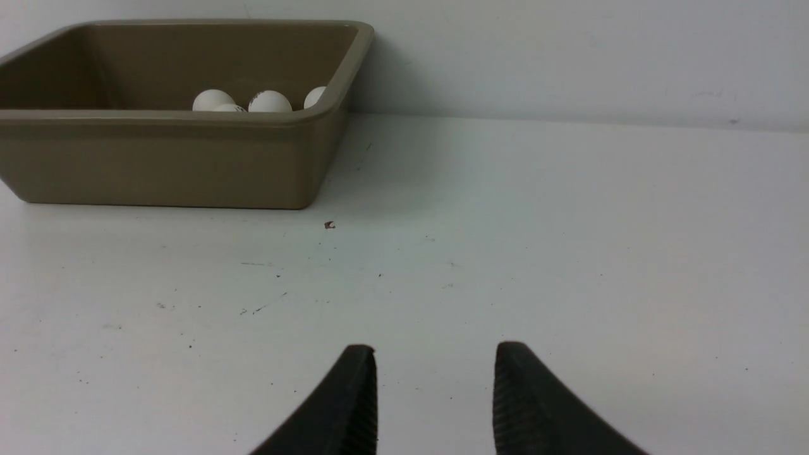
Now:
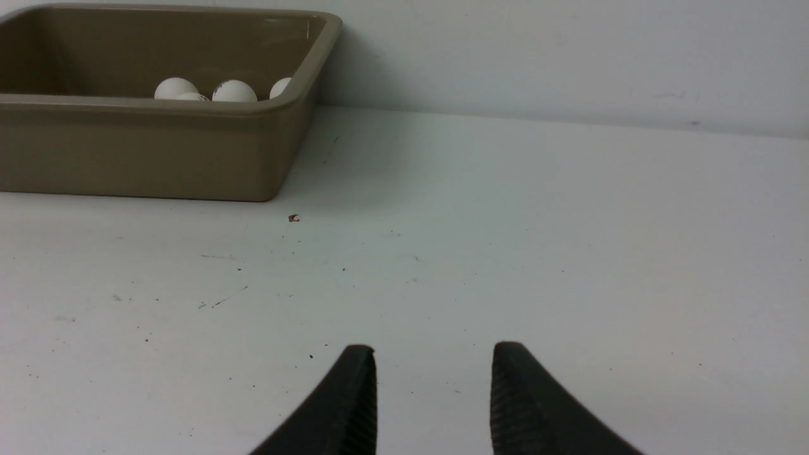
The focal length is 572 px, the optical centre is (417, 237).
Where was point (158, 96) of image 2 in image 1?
[196, 108]
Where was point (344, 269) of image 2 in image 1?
[379, 275]
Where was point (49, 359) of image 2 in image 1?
[97, 365]
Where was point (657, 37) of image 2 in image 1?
[694, 34]
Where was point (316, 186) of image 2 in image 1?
[351, 193]
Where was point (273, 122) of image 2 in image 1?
[309, 131]
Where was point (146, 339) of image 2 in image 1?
[190, 345]
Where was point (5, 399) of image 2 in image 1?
[56, 404]
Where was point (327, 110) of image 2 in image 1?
[359, 118]
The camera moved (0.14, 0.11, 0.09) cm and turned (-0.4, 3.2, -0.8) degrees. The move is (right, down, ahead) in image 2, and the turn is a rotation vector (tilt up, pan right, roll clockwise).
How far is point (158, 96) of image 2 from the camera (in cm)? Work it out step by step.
Match in image 1: (196, 108)
Lens distortion: small
With the camera's turn undone = (196, 108) rotated by (0.4, -3.2, 0.8) degrees = (160, 97)
Shift in x = 160 - 158 = 2 px, too small to triangulate
Depth by eye ≈ 50.3 cm
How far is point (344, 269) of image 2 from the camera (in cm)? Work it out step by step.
Match in image 1: (379, 275)
Lens distortion: small
With the camera's turn undone = (379, 275) rotated by (0.4, -3.2, 0.8) degrees = (346, 270)
Shift in x = 346 - 344 = 2 px, too small to triangulate
Depth by eye ≈ 37.6 cm
